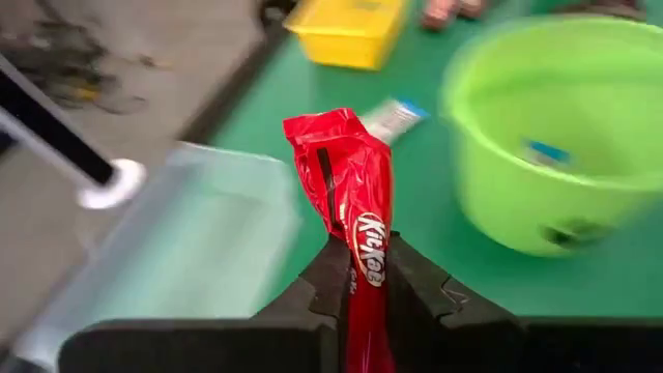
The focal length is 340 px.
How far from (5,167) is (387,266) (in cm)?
259.2

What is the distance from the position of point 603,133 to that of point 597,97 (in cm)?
2.9

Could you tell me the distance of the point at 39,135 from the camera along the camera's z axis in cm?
126.5

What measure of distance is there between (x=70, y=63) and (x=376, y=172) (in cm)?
326.1

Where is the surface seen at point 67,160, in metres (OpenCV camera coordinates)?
(-1.113, -0.124, 1.387)

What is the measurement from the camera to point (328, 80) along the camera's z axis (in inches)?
16.70

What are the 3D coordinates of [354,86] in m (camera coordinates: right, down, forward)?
(0.025, -0.126, 0.408)

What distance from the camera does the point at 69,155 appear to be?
4.551 ft

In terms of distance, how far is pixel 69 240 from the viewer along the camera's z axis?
1.462 m

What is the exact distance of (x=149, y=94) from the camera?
2083mm

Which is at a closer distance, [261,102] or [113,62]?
[261,102]

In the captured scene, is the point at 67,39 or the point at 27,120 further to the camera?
the point at 67,39

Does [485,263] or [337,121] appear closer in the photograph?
[337,121]

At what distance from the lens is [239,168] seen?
29.7 centimetres

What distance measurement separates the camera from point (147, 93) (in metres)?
2.096

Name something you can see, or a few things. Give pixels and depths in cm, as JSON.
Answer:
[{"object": "red candy bar", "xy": [342, 176], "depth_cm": 10.1}]

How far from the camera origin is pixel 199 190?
1.100 feet

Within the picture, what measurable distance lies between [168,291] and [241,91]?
26.3cm
